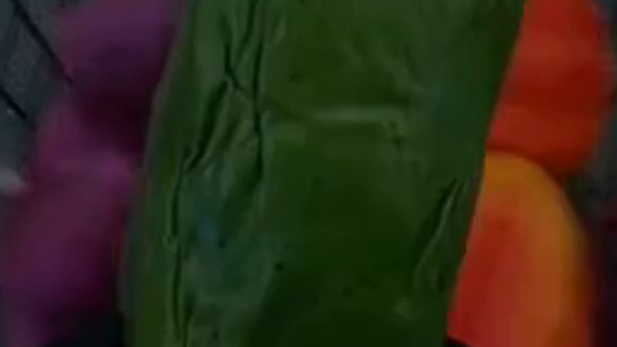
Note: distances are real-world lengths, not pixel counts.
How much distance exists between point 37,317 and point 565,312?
12.2 centimetres

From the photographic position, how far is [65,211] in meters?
0.180

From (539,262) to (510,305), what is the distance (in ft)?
0.042

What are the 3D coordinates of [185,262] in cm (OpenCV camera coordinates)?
(-1.2, 0.9, 7.6)

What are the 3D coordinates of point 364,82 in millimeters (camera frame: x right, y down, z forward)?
(5, -8, 73)

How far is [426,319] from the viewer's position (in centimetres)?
8.0

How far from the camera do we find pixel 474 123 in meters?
0.077

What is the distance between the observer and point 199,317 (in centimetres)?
7.6

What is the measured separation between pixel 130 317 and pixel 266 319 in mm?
17

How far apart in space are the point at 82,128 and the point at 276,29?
0.139 m

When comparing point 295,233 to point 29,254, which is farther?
point 29,254

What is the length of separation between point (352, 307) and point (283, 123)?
0.019 metres

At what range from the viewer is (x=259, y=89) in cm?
7.3

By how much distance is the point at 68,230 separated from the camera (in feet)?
0.587

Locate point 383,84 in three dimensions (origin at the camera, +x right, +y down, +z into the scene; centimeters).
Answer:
(0.7, -0.8, 7.4)

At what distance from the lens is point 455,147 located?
0.250ft

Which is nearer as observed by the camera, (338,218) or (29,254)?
(338,218)

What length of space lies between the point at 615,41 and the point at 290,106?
280mm

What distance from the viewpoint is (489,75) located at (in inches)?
3.01

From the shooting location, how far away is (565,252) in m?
0.183
